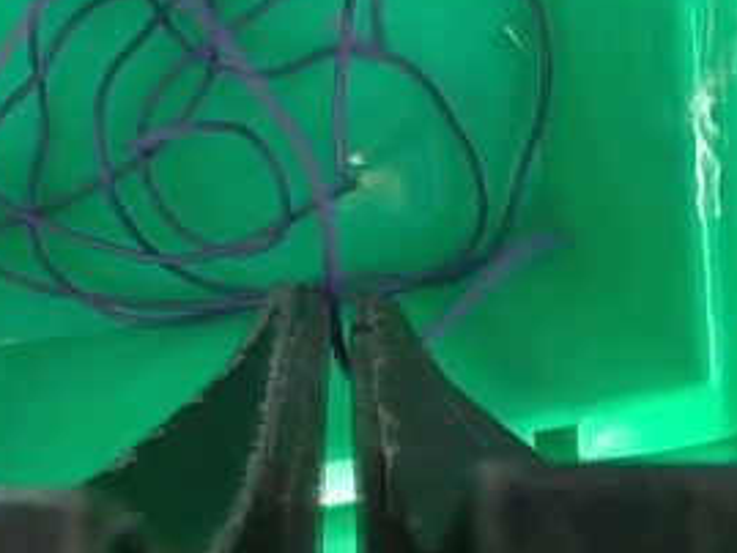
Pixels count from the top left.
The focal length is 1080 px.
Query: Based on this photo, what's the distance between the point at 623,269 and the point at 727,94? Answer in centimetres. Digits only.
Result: 4.9
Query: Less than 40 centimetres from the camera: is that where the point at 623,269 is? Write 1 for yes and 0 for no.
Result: 1
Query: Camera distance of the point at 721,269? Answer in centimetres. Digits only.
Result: 16.2
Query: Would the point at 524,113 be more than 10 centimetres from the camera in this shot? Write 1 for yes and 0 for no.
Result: 1
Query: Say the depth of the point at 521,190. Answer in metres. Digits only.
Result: 0.234
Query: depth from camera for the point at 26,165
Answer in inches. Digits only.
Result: 8.6
